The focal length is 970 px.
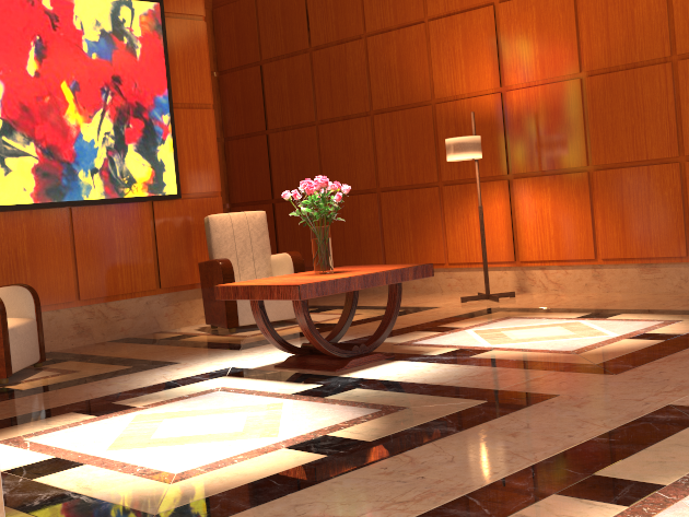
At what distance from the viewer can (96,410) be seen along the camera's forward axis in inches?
194

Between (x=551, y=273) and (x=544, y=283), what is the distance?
12 centimetres

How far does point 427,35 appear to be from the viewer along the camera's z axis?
945cm

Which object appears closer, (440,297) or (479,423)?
(479,423)

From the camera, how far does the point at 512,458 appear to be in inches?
136

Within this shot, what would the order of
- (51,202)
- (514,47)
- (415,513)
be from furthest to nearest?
(514,47) > (51,202) > (415,513)

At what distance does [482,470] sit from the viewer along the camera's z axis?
10.9ft

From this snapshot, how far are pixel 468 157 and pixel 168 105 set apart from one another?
261 centimetres

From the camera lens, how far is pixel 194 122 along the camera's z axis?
337 inches

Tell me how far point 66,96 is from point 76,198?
0.81 meters

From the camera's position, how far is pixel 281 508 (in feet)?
10.0

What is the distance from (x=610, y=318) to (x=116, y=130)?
4.14 meters

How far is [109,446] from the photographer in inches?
161

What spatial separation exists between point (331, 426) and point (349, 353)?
5.02 feet

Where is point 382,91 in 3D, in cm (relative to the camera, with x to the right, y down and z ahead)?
(38, -171, 989)

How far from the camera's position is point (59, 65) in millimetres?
7518

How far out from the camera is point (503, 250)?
9085 millimetres

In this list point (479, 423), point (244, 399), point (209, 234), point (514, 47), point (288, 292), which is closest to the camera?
point (479, 423)

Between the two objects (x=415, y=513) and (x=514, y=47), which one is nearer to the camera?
(x=415, y=513)

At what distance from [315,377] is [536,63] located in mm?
4448

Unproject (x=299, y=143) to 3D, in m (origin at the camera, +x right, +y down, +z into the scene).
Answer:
(-0.51, -1.28, 10.77)

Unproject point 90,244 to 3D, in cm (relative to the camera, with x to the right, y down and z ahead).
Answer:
(-206, -11, 775)

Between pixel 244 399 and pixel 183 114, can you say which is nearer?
pixel 244 399
